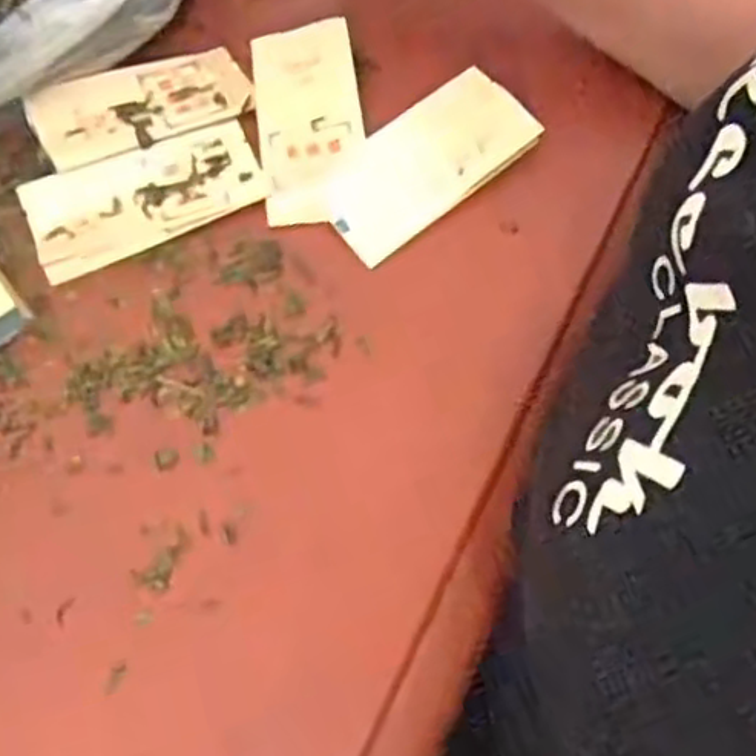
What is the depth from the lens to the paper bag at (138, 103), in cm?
47.2
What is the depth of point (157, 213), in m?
0.441
